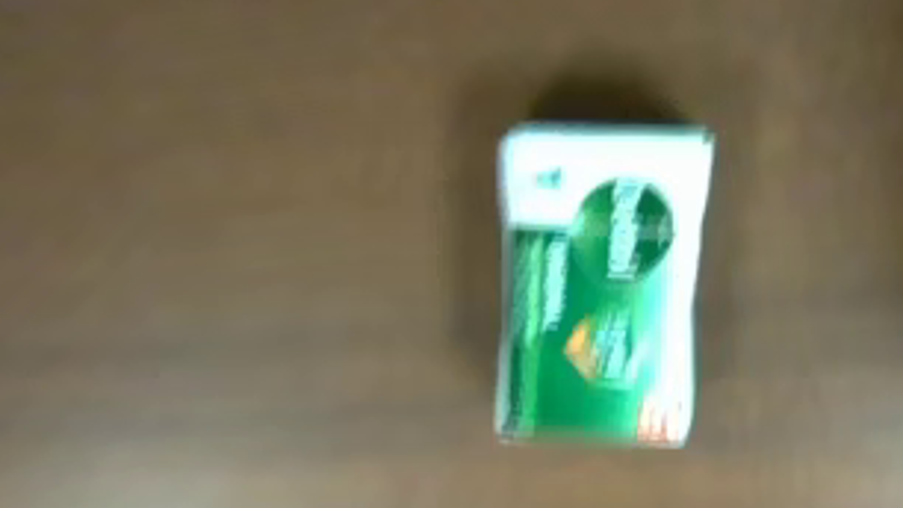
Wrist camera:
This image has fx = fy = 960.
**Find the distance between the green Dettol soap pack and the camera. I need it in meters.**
0.258 m

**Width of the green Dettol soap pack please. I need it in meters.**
0.052 m

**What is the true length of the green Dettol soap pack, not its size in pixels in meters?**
0.089 m

